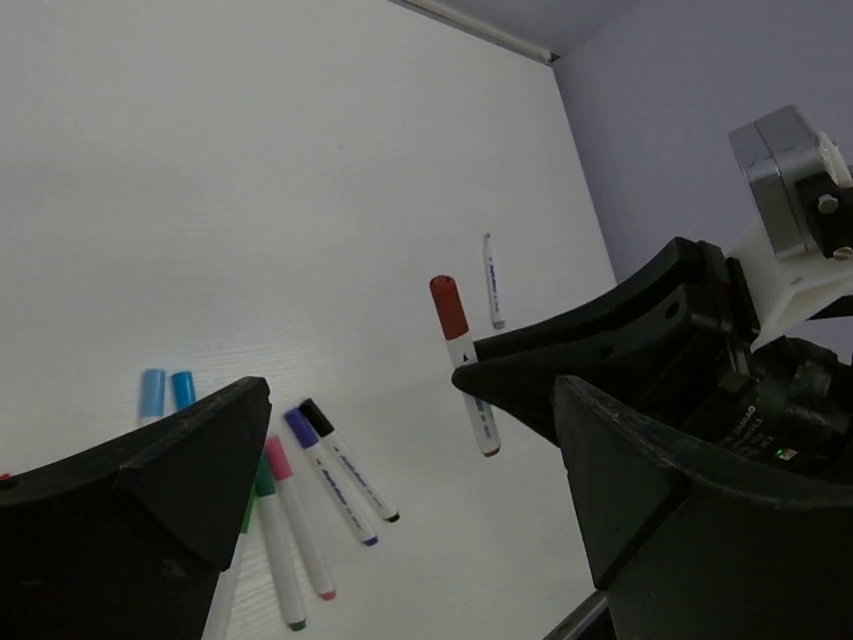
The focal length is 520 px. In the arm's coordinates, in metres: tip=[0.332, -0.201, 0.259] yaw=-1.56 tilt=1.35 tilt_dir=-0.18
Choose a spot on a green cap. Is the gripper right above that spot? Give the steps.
Green cap: at (264, 492)
Where the gripper would land: (163, 468)
Offset right in the picture: about 0.065 m
Offset up in the picture: about -0.011 m
Picture right, in the arm's axes = (cos(yaw), sin(yaw)) = (cos(-1.56), sin(-1.56)) = (0.011, -1.000)
Picture up, in the arm's axes = (-sin(yaw), cos(yaw)) = (1.000, 0.011)
Move = offset right * picture right + offset up * picture up = 0.065 * (0.011, -1.000) + (-0.011) * (1.000, 0.011) = (-0.010, -0.065) m
New position = tip + move = (0.332, -0.201) + (-0.010, -0.065) = (0.322, -0.266) m
Distance to move = sqrt((-0.010)^2 + (-0.065)^2) = 0.066 m
Lined up (within 0.02 m)? 0.066 >= 0.02, so no
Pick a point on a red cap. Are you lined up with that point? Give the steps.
Red cap: at (443, 286)
Where the gripper would land: (163, 468)
Offset right in the picture: about 0.051 m
Offset up in the picture: about 0.064 m
Picture right, in the arm's axes = (cos(yaw), sin(yaw)) = (cos(-1.56), sin(-1.56)) = (0.011, -1.000)
Picture up, in the arm's axes = (-sin(yaw), cos(yaw)) = (1.000, 0.011)
Move = offset right * picture right + offset up * picture up = 0.051 * (0.011, -1.000) + 0.064 * (1.000, 0.011) = (0.065, -0.050) m
New position = tip + move = (0.332, -0.201) + (0.065, -0.050) = (0.397, -0.251) m
Distance to move = sqrt(0.065^2 + (-0.050)^2) = 0.082 m
Lined up (within 0.02 m)? 0.082 >= 0.02, so no
